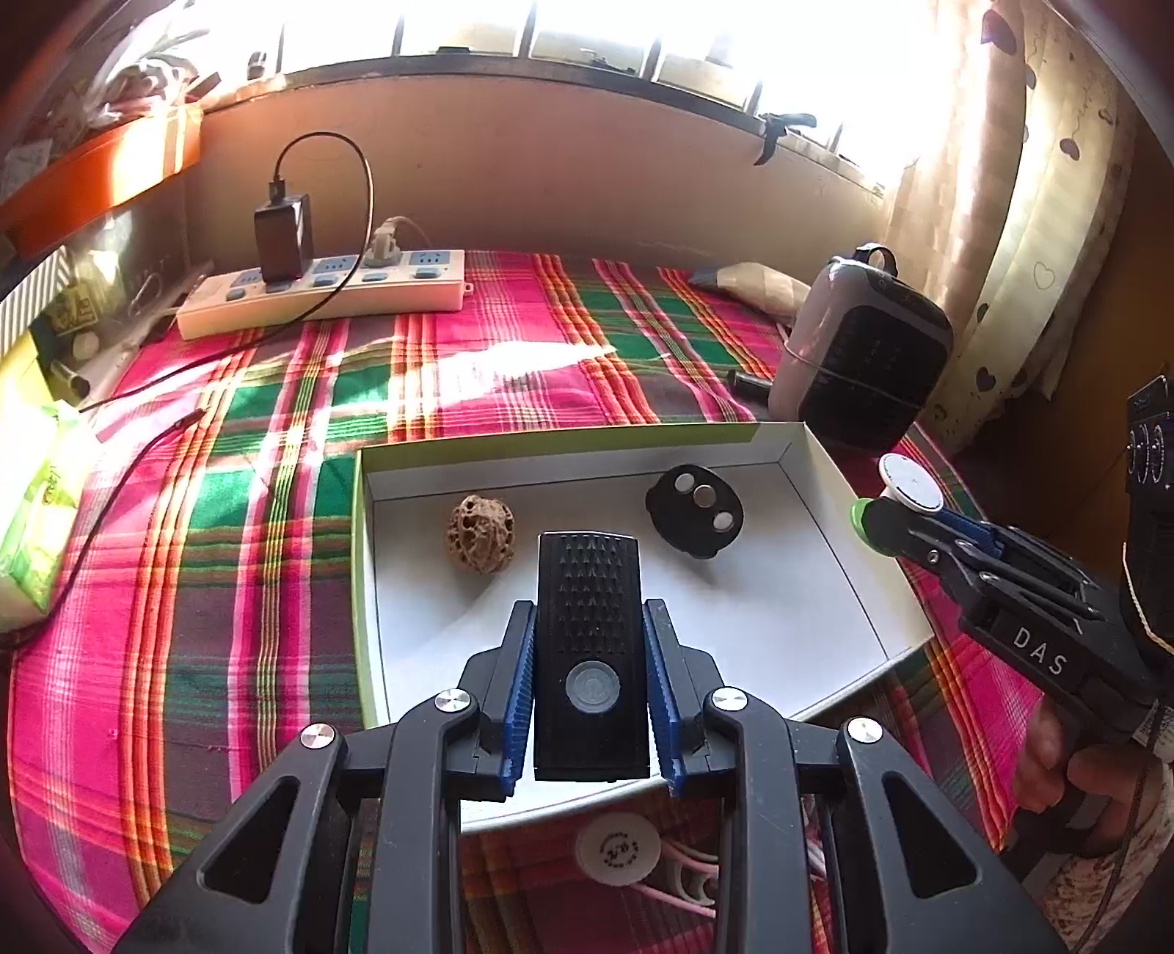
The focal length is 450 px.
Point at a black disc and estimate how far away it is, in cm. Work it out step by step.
Pixel: (693, 511)
Edges: (659, 478), (730, 543)
Span in the image = sqrt((730 - 659)^2 + (543 - 478)^2) = 96 px
Real span ≈ 4.6 cm
Depth = focal length * real span / span in the image = 450 * 4.6 / 96 = 21.6 cm
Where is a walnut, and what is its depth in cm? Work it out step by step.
Pixel: (480, 531)
Edges: (474, 570), (489, 497)
Span in the image = sqrt((489 - 474)^2 + (570 - 497)^2) = 75 px
Real span ≈ 2.9 cm
Depth = focal length * real span / span in the image = 450 * 2.9 / 75 = 17.4 cm
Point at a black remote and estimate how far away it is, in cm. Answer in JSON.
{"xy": [590, 646], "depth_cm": 10.7}
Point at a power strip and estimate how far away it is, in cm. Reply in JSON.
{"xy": [322, 293], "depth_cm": 27.1}
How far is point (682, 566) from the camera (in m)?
0.208
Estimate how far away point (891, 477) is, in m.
0.149
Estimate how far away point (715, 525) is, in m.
0.204
